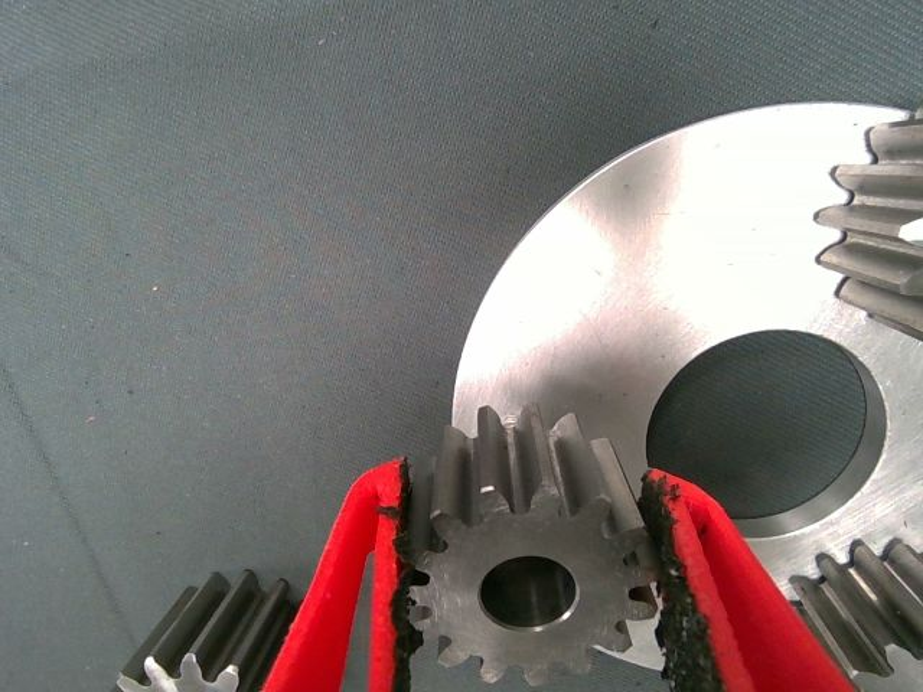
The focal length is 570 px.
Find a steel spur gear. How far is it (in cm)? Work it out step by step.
Location: (530, 539)
Opposite edges: (414, 547), (648, 543)
Size in the image = sqrt((648 - 414)^2 + (547 - 543)^2) = 234 px
True size ≈ 3.3 cm
Depth = focal length * true size / size in the image = 570 * 3.3 / 234 = 8.0 cm
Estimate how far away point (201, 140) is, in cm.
12.3
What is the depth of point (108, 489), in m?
0.155
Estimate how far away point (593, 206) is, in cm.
11.3
